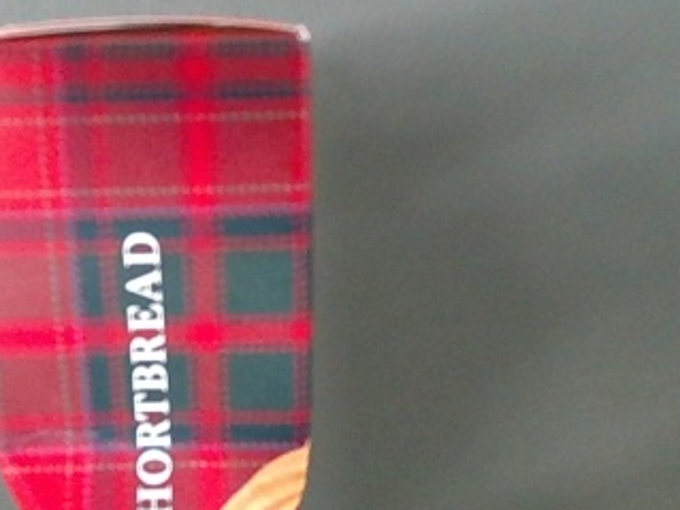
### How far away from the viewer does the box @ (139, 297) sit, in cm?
The depth is 8.5 cm.

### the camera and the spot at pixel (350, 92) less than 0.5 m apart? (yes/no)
Yes.

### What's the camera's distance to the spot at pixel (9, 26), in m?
0.278 m or so.

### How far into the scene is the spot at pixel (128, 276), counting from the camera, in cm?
About 8.4 cm from the camera.

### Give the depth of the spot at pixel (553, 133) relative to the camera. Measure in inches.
About 12.4 in.

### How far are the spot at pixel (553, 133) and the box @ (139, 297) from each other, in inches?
I'd say 10.0 in.

